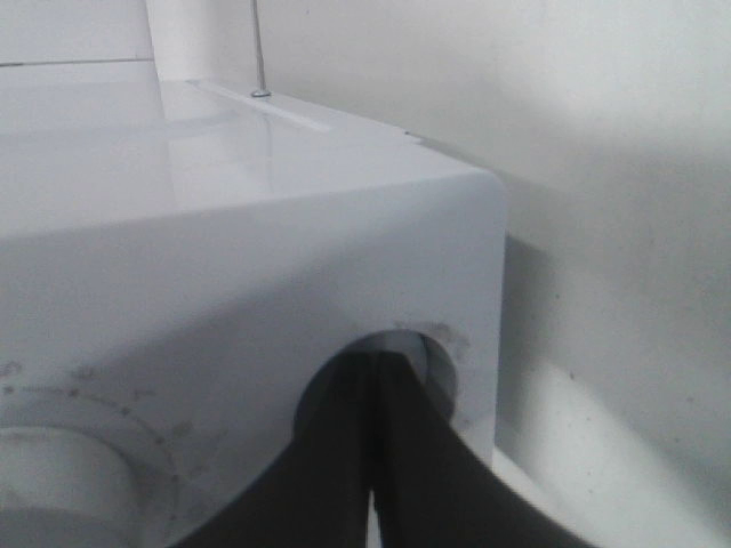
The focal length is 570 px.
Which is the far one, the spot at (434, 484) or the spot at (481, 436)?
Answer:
The spot at (481, 436)
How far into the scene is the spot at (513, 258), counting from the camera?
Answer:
~13.9 centimetres
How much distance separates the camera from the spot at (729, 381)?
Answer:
~9.1 centimetres
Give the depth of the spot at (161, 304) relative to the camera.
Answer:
~8.8 centimetres
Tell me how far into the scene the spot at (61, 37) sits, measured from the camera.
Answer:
~78.2 centimetres
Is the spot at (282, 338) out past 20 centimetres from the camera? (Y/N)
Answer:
N
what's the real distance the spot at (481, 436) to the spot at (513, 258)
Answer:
~4.3 centimetres
